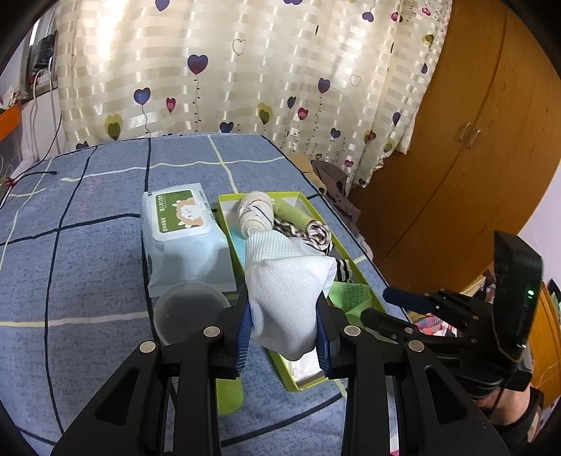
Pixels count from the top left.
point (192, 91) range from camera	49.3 cm
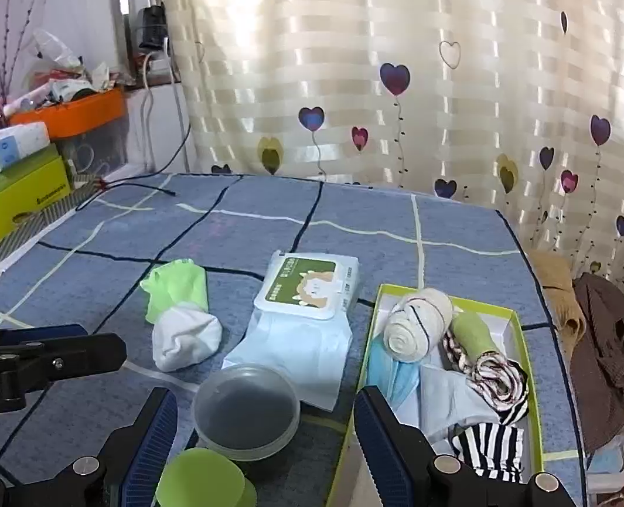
point (57, 136) range from camera	60.8 cm
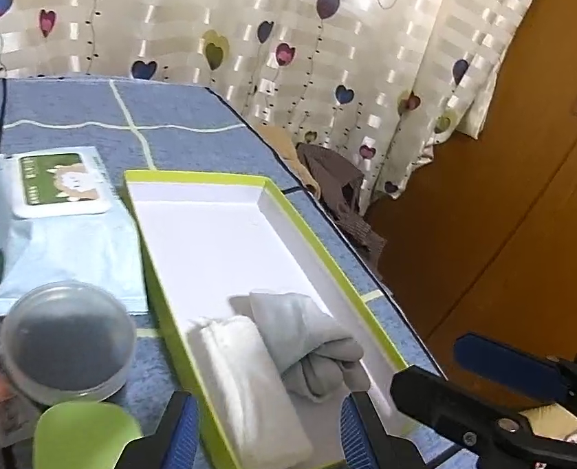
point (459, 307) range from camera	104.2 cm
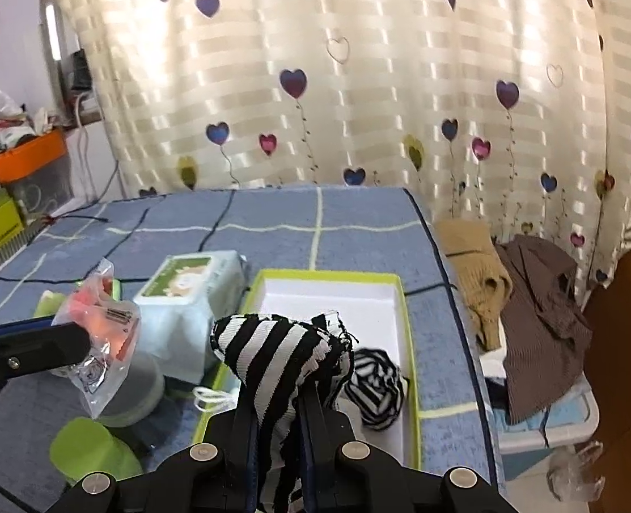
point (554, 407) range from camera	54.7 cm
